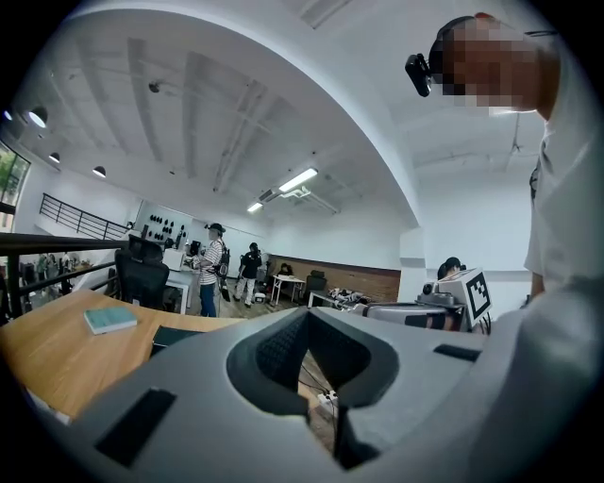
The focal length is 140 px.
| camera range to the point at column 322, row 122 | 78.2 centimeters |
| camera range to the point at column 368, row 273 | 281.4 centimeters |
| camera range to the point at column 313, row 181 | 334.0 centimeters |
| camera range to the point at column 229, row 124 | 207.7 centimeters |
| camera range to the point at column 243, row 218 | 569.6 centimeters |
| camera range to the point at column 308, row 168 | 238.0 centimeters |
